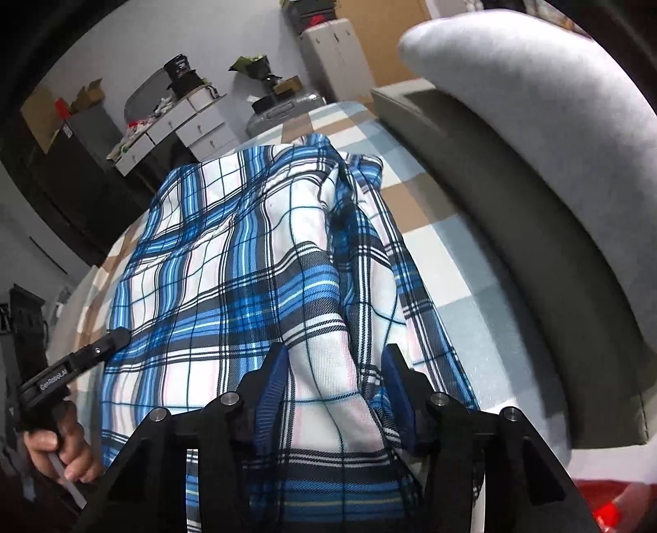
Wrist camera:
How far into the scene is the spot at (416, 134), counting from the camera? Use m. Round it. Roughly 0.20 m from the viewpoint.
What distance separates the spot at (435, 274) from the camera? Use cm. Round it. I'd estimate 15 cm.
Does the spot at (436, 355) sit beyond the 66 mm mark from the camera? yes
